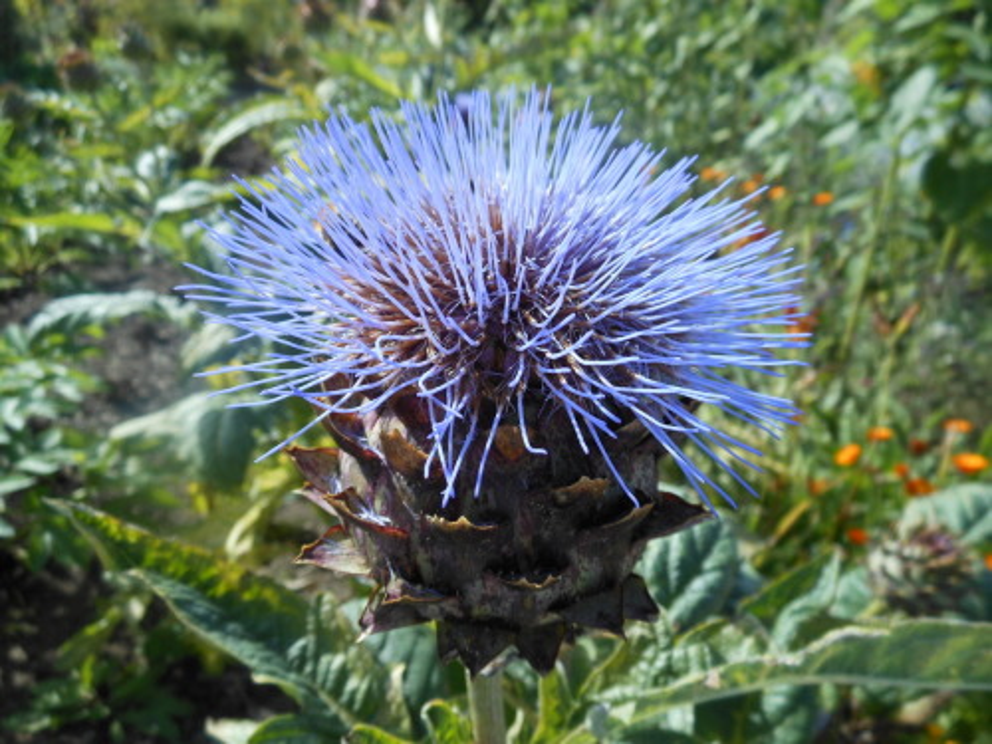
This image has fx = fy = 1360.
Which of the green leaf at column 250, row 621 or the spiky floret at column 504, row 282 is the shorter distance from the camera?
The spiky floret

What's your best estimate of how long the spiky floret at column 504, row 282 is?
5.6 in

